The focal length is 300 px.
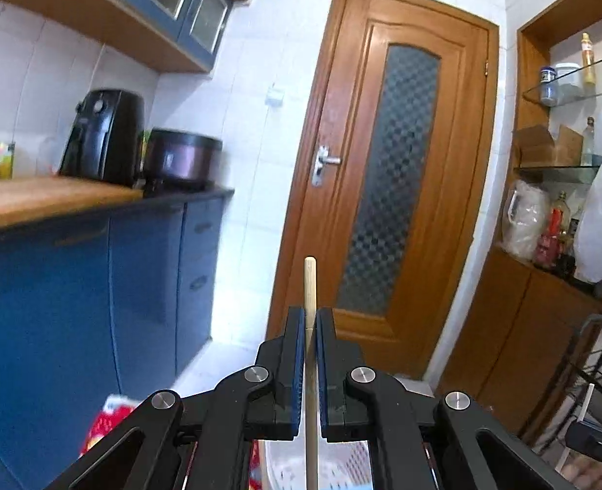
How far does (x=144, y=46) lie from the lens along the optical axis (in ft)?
2.803

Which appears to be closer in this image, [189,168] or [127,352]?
[127,352]

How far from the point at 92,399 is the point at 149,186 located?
26.95 inches

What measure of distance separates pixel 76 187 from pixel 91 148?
0.198 meters

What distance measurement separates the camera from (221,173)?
4.348 ft

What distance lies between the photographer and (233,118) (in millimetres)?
1269

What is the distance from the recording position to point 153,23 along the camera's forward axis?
691 millimetres

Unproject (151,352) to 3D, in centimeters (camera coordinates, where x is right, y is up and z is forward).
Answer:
(-50.0, -36.0, 87.2)

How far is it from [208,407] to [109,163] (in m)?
0.865

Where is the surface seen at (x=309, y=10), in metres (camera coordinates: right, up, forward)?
(0.028, 1.120, 1.123)

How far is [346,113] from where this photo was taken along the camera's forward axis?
1.216 meters

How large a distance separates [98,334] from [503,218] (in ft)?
4.767

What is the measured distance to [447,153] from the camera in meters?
1.201

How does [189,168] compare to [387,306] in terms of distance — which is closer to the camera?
[189,168]

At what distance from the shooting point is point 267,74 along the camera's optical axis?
3.980ft

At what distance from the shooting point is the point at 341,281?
1.380 meters

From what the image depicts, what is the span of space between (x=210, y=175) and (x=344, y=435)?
45.73 inches

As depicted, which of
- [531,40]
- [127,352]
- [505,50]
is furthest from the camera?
[505,50]

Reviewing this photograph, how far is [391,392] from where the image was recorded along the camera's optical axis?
0.069 meters

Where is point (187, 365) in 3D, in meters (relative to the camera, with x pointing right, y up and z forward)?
(-0.514, -0.542, 1.220)

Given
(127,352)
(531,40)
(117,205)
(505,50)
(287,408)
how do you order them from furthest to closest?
(505,50) > (531,40) > (127,352) > (117,205) > (287,408)

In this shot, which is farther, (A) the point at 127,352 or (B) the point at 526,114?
(B) the point at 526,114

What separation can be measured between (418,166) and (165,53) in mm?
1195
